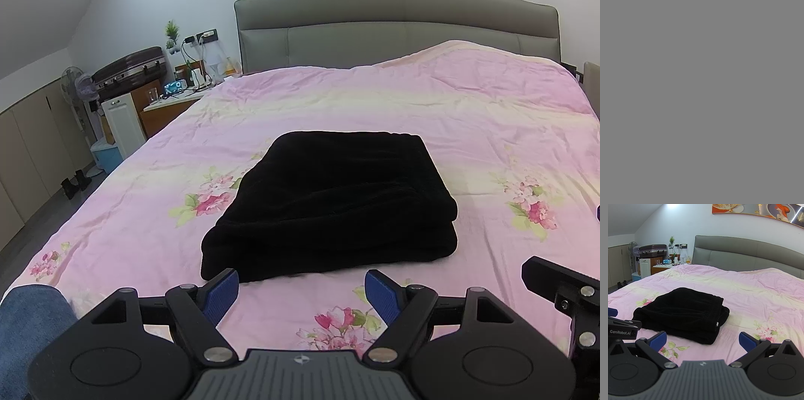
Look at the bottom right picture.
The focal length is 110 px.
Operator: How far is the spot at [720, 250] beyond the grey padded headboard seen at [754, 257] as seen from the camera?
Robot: 7.7 inches
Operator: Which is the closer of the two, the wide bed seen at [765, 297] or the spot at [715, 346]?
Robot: The spot at [715, 346]
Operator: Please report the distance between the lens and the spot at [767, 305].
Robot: 25.3 inches
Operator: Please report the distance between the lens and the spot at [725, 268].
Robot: 56.5 inches
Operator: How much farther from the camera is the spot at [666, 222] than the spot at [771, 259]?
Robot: 25.2 inches
